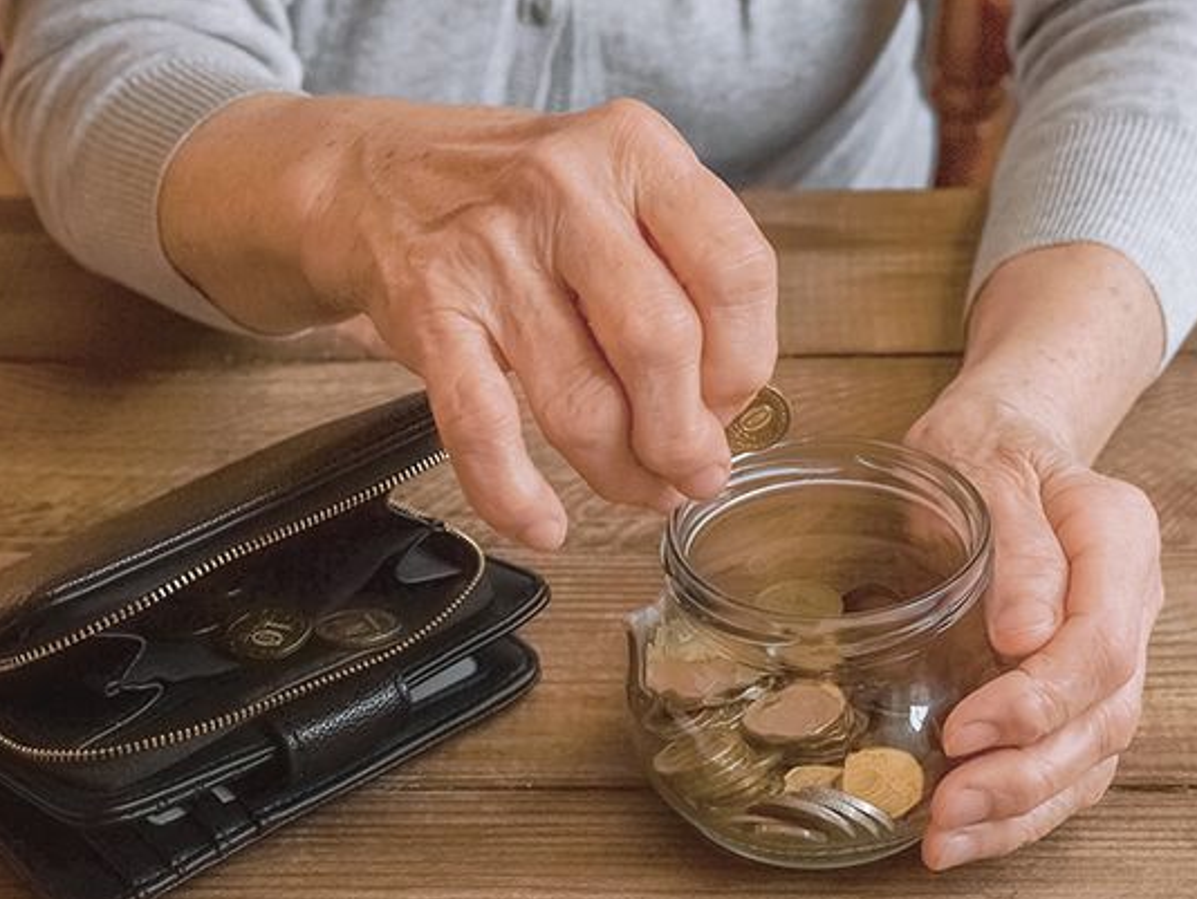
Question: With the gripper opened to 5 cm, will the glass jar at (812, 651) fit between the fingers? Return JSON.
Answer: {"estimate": false}

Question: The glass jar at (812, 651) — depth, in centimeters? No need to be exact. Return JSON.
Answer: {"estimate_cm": 94}

